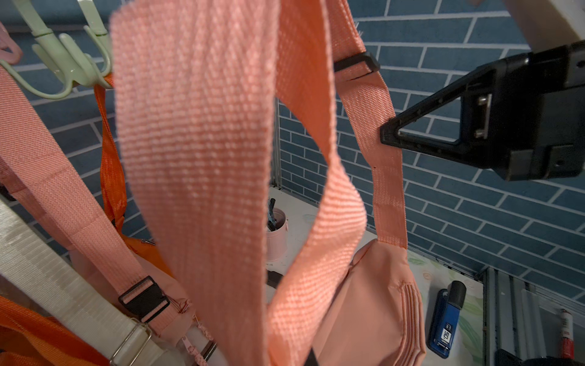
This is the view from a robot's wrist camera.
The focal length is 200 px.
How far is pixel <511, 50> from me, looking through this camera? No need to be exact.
14 inches
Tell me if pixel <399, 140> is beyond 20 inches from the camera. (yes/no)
no
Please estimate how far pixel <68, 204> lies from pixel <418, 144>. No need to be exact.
14 inches
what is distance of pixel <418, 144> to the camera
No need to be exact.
7 inches
